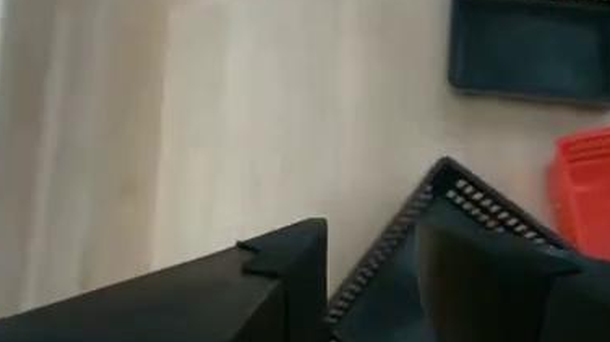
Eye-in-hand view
(1) How far away from the viewer does the tilted black basket @ x=385, y=321 sit, in cm? Number only.
Solution: 37.3
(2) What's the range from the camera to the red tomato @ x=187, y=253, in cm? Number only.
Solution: not in the image
